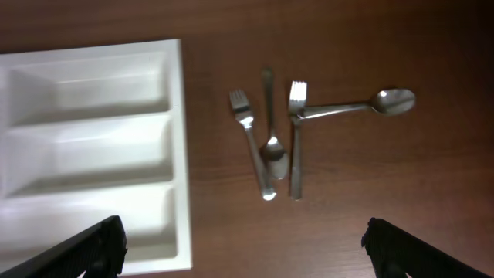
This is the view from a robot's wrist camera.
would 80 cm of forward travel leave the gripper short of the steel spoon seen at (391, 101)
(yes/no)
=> No.
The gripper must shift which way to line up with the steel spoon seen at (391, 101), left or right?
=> Right.
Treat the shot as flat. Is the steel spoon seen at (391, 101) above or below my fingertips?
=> Above.
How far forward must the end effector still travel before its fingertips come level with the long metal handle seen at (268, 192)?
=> 9.9 in.
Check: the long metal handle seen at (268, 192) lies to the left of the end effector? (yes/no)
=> No.
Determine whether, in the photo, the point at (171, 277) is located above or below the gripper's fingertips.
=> Below.
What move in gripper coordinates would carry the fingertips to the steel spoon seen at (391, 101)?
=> 9.7 in right; 1.9 in down; 13.4 in forward.
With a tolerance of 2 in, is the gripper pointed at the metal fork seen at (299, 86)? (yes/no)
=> No.
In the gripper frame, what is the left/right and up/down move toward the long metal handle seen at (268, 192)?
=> 1.4 in right; 6.7 in down.
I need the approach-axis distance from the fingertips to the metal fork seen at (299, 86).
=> 14.0 in.
